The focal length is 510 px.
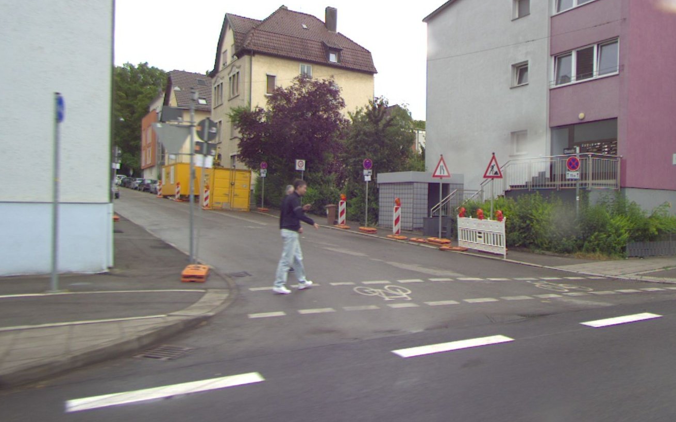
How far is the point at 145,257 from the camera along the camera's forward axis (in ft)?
38.0

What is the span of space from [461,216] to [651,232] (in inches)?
247

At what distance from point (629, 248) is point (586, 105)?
17.4 feet

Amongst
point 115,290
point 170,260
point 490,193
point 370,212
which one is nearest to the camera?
point 115,290

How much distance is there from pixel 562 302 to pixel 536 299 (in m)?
0.41

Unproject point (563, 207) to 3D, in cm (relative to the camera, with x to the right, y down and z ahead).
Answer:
(707, -11, 1554)

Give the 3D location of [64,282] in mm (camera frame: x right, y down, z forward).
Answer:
(-5074, 1269, 9735)

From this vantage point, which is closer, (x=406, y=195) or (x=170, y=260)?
(x=170, y=260)

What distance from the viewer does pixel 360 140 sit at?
25.4 meters

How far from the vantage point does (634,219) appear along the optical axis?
15248 mm

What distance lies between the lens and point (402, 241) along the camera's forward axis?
17024mm

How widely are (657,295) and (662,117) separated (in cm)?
1194

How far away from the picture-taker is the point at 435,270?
10771mm

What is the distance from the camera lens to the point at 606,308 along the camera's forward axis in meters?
7.19

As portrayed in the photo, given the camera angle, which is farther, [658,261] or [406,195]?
[406,195]

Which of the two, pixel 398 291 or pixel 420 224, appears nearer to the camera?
pixel 398 291

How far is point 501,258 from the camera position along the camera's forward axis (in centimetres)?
1409

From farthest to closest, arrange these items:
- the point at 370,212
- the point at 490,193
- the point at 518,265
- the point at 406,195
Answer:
the point at 370,212, the point at 406,195, the point at 490,193, the point at 518,265

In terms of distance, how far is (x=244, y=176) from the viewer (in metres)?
32.5

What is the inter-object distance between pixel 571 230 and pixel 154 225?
15.0 meters

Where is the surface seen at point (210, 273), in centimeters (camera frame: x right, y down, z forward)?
(-252, 118, 1025)

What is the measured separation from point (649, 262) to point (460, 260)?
5.12m

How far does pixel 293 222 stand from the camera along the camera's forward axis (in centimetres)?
852
